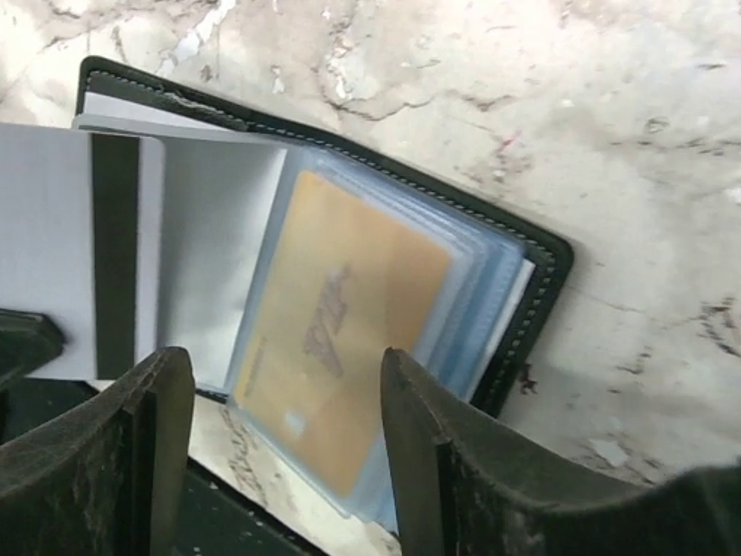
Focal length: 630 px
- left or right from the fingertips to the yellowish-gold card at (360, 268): right
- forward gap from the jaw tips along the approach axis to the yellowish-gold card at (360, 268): 3.4 centimeters
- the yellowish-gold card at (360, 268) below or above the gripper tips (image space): above
